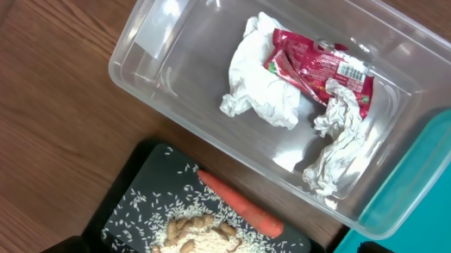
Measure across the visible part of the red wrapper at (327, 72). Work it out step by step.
Actual size: about 12.3 cm
Edge pixels: (272, 53), (373, 88)
Apparent size = sqrt((373 - 272)^2 + (88 - 53)^2) = 107 px
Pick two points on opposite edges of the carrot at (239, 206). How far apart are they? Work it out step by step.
Actual size: about 11.9 cm
Edge pixels: (201, 180), (280, 233)
Apparent size = sqrt((280 - 201)^2 + (233 - 180)^2) = 95 px
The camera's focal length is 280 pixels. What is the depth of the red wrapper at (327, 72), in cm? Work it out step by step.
Depth = focal length * actual size / apparent size = 280 * 12.3 / 107 = 32.2 cm
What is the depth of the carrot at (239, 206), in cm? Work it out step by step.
Depth = focal length * actual size / apparent size = 280 * 11.9 / 95 = 35.1 cm
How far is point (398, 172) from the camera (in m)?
0.35
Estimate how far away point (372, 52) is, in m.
0.34
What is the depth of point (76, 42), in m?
0.37
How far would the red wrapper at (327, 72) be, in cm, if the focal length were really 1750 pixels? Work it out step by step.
Depth = focal length * actual size / apparent size = 1750 * 12.3 / 107 = 201.2 cm
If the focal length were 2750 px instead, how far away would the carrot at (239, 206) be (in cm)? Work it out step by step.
Depth = focal length * actual size / apparent size = 2750 * 11.9 / 95 = 344.5 cm
